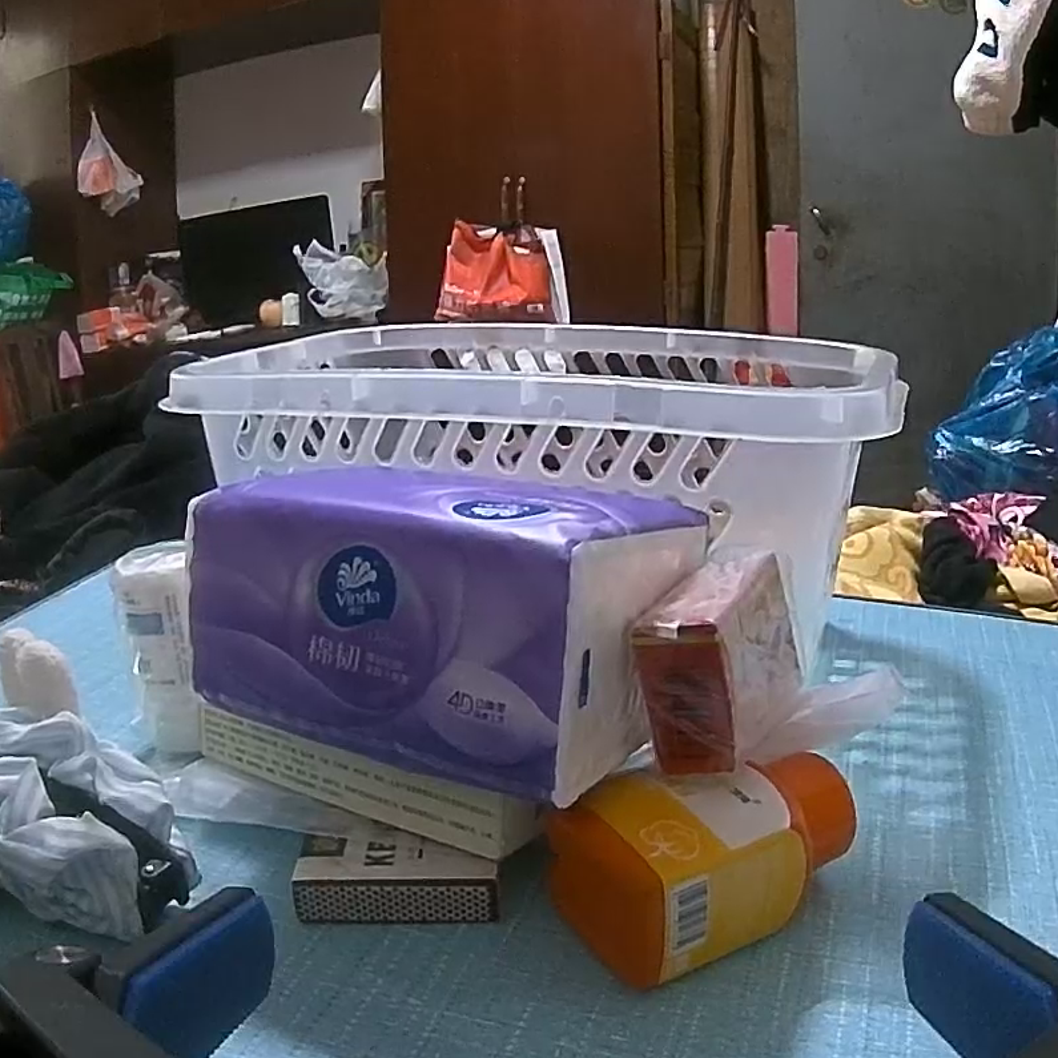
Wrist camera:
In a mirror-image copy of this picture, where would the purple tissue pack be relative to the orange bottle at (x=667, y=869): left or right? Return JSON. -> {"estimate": "right"}
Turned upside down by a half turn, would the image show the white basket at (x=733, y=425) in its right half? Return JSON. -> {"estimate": "no"}
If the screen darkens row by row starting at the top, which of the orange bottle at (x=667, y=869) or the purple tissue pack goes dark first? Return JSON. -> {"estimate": "the purple tissue pack"}
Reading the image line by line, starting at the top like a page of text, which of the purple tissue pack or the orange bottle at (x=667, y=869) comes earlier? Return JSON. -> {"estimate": "the purple tissue pack"}
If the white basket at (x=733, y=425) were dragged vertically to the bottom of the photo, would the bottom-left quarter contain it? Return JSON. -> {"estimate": "no"}
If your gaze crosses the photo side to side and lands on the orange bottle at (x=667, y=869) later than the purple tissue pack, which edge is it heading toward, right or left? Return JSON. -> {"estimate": "right"}
